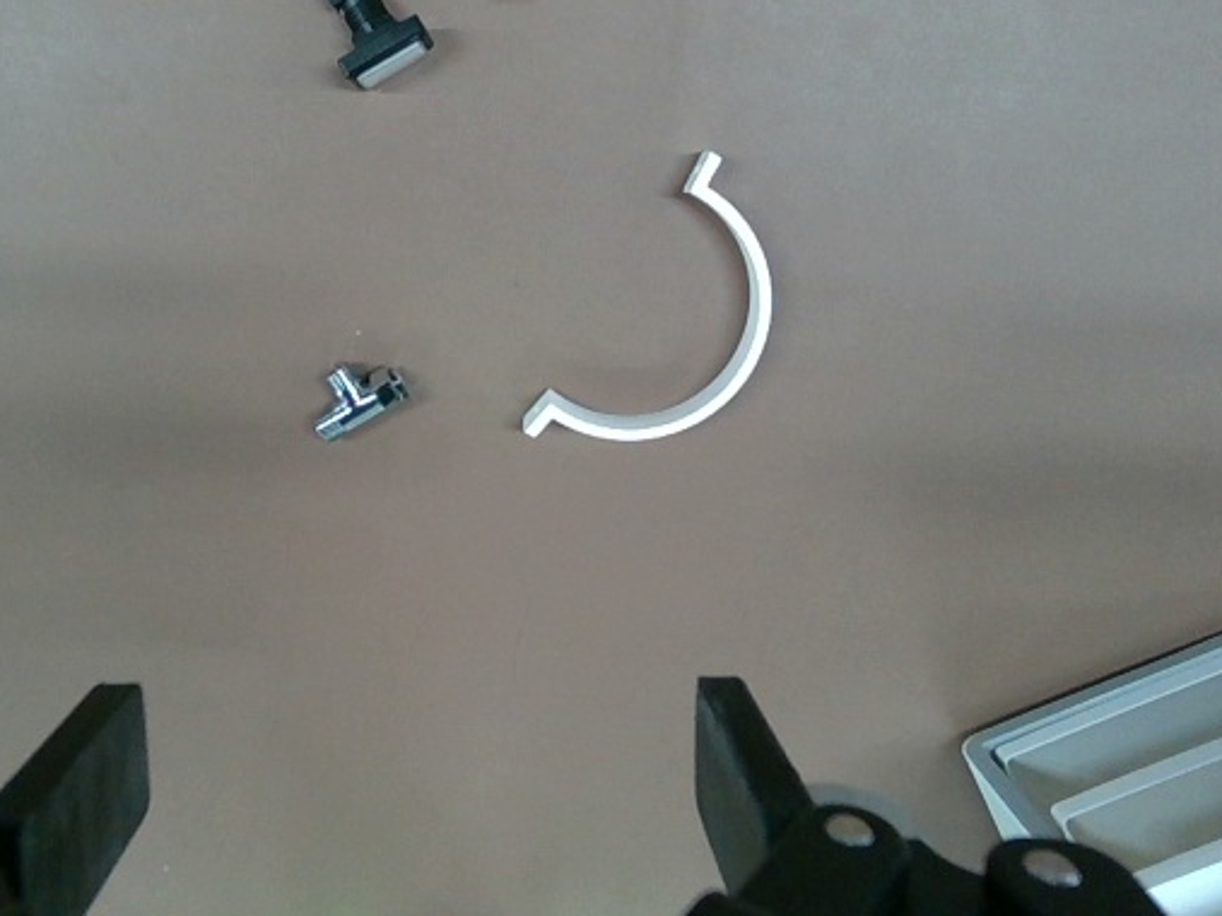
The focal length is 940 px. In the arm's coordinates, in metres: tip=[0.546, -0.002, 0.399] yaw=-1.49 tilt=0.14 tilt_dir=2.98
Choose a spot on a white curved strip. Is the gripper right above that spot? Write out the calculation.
White curved strip: pixel (618, 427)
Going straight down, the gripper lands at: (490, 299)
Error right in the image ~ 0.076 m
Error up in the image ~ -0.076 m
Image right, in the arm's axes = (cos(yaw), sin(yaw)) = (cos(-1.49), sin(-1.49)) = (0.081, -0.997)
Image up, in the arm's axes = (-sin(yaw), cos(yaw)) = (0.997, 0.081)
Move = error right * image right + error up * image up = 0.076 * (0.081, -0.997) + (-0.076) * (0.997, 0.081) = (-0.070, -0.082) m
New position = tip + move = (0.546, -0.002) + (-0.070, -0.082) = (0.476, -0.084) m
Distance to move = sqrt((-0.070)**2 + (-0.082)**2) = 0.108 m
Lined up (within 0.02 m)? 0.108 >= 0.02, so no
